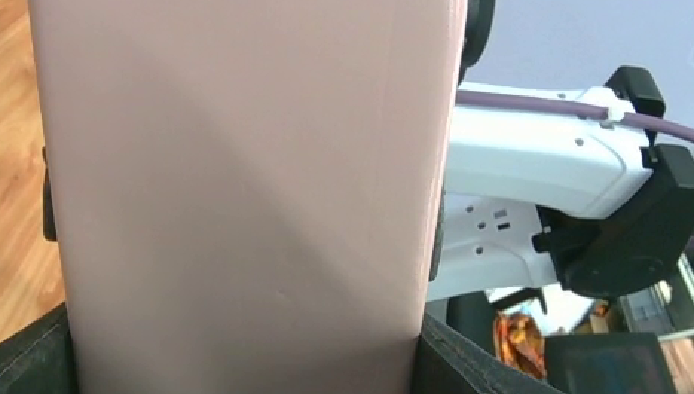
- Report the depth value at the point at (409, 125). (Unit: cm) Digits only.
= 10.8
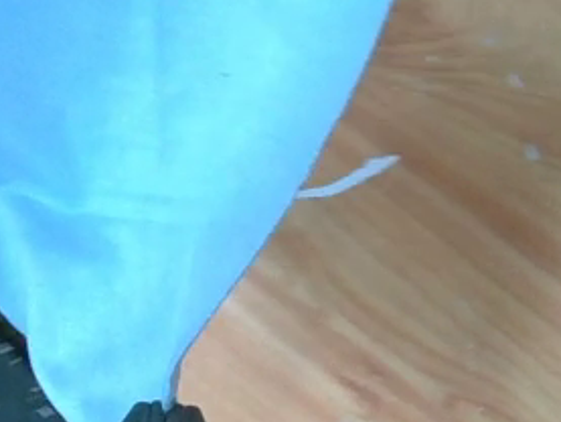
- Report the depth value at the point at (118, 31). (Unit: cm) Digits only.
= 15.1
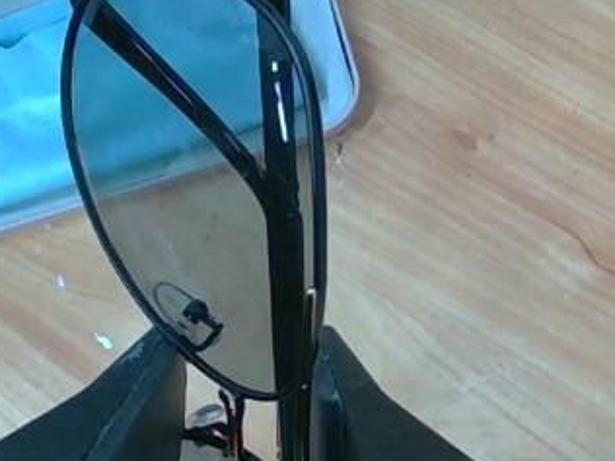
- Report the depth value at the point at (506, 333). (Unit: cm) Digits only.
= 27.5
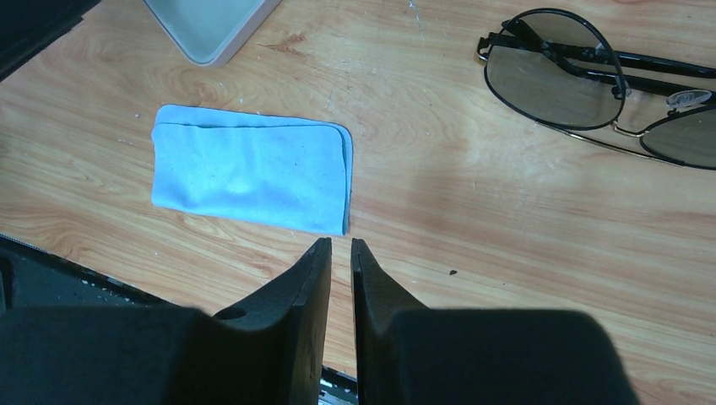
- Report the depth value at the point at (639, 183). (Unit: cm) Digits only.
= 17.2
